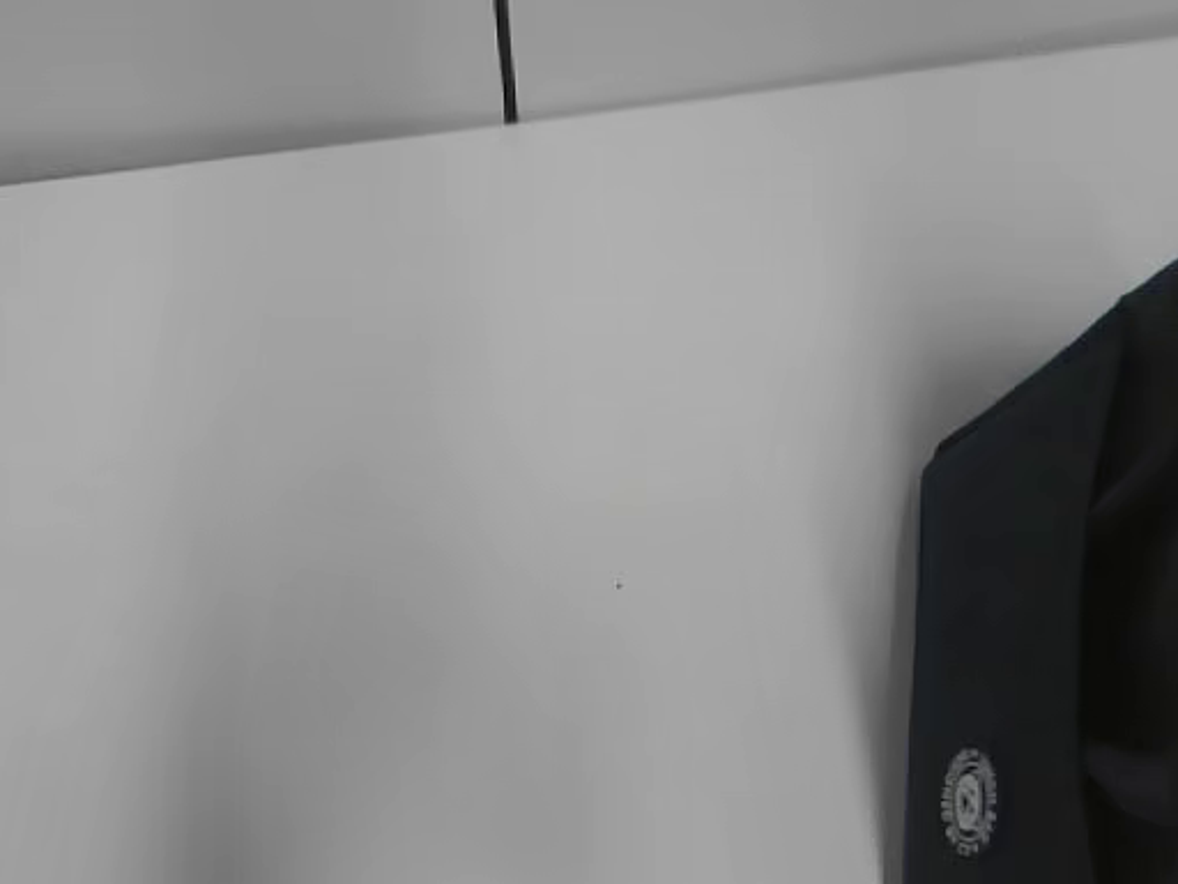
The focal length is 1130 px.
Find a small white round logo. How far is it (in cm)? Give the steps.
Location: (969, 795)
Opposite edges: (969, 749), (969, 855)
Size in the image = 855 - 749 = 106 px
True size ~ 3.8 cm
Distance = focal length * true size / size in the image = 1130 * 3.8 / 106 = 40.5 cm
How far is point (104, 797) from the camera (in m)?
0.506
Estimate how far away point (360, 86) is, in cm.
58.7
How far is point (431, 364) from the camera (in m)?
0.574
